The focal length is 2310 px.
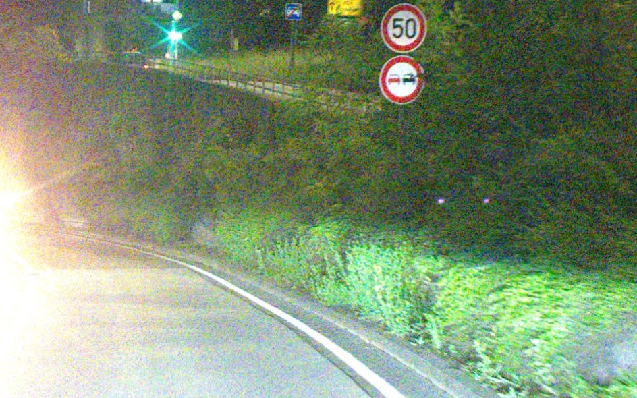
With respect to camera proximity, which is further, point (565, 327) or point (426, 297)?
point (426, 297)

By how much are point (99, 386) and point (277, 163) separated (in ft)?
95.1

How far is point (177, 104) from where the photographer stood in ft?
236

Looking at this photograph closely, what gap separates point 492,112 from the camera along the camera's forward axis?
20.0 metres

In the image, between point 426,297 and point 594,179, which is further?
point 426,297

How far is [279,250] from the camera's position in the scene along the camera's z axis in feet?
127

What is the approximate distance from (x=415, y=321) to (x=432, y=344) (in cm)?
131

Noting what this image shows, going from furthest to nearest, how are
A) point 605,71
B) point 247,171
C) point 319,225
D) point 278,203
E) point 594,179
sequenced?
1. point 247,171
2. point 278,203
3. point 319,225
4. point 605,71
5. point 594,179

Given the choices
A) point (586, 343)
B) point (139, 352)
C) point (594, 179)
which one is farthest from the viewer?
point (139, 352)

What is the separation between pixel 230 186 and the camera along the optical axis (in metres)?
53.1

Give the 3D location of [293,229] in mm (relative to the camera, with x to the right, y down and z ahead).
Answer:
(-416, 503, 39115)

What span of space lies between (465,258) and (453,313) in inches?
112

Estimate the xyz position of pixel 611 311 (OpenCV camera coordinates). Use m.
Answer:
(1.93, 0.74, 15.32)

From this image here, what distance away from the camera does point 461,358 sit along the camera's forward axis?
1859cm

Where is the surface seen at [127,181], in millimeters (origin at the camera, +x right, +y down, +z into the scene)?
(-5784, -541, 69813)

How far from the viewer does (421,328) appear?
70.2 feet

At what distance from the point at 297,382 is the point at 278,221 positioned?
21748mm

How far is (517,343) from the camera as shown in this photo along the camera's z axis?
1739 centimetres

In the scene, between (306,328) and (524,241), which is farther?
(306,328)

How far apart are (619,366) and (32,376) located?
522 centimetres

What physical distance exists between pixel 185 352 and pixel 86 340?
6.86ft

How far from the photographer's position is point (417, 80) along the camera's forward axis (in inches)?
1119

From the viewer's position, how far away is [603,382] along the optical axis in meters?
15.5
